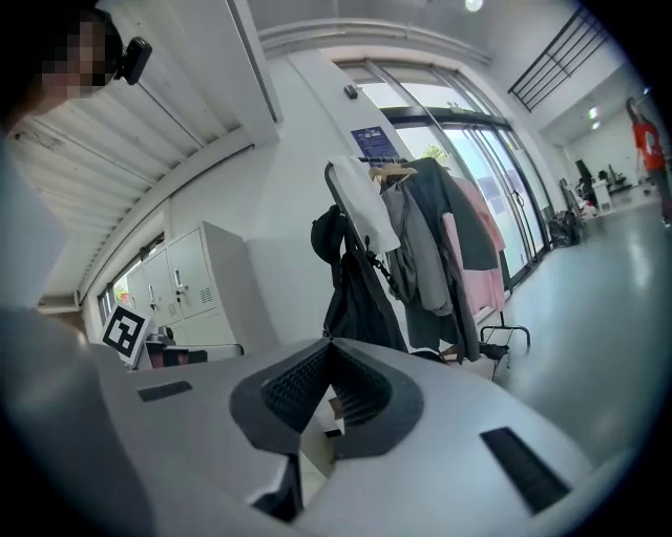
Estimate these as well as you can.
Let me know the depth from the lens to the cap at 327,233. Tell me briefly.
Somewhere near 45.9 centimeters.

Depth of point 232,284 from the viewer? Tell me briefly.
77.9 centimeters from the camera.

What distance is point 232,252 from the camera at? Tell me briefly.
That's 89.1 centimeters.

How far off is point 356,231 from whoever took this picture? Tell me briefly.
56.9 centimeters from the camera.

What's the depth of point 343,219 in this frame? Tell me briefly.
49.7 centimeters or so.

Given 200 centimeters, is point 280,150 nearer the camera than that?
Yep

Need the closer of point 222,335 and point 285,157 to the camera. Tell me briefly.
That's point 222,335.

